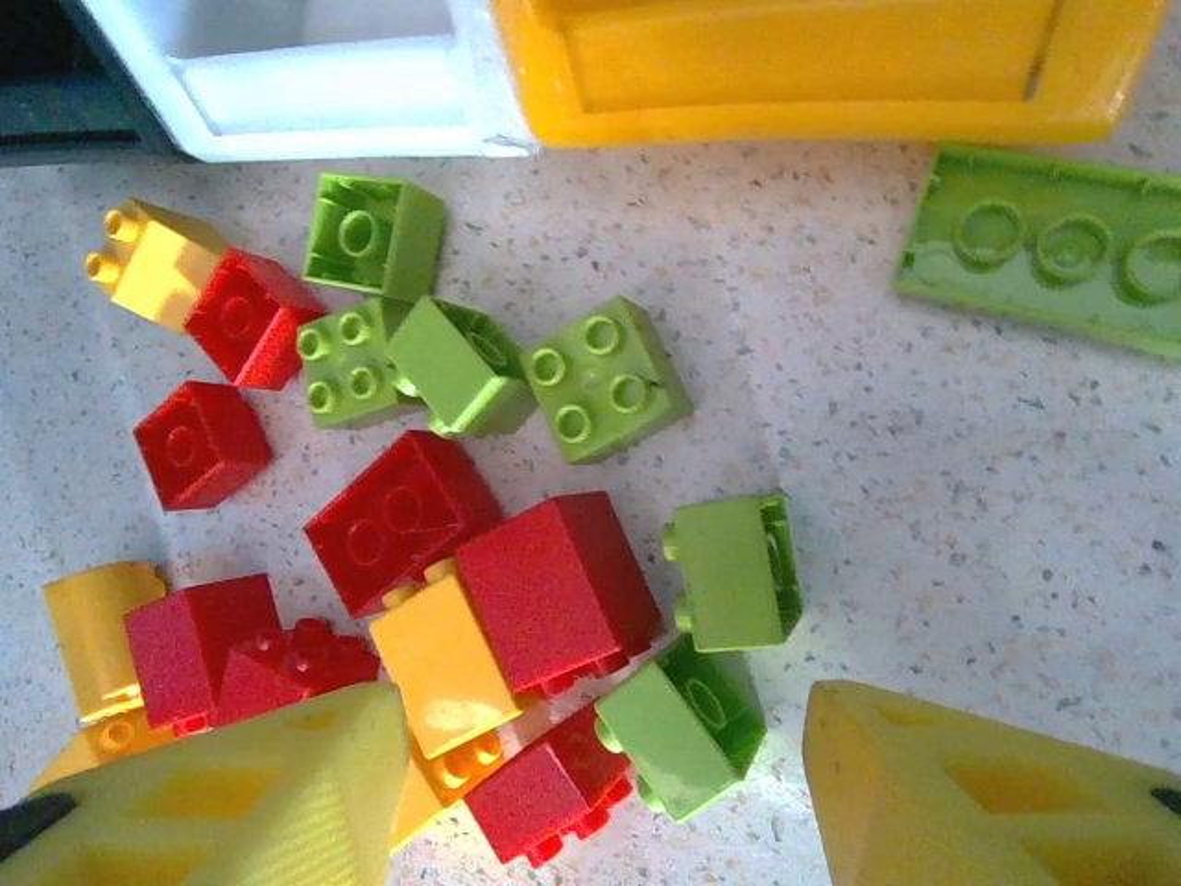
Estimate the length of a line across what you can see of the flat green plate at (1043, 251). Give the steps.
True size ≈ 3.3 cm
Opposite edges: (1035, 324), (1074, 160)
Apparent size = √((1074 - 1035)² + (324 - 160)²) = 169 px
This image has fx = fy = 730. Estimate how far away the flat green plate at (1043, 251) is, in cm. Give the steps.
Depth = focal length × true size / apparent size = 730 × 3.3 / 169 = 14.3 cm
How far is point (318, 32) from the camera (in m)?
0.24
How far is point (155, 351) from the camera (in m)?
0.27
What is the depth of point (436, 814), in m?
0.18
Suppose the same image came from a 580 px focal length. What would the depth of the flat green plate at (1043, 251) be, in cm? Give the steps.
Depth = focal length × true size / apparent size = 580 × 3.3 / 169 = 11.3 cm
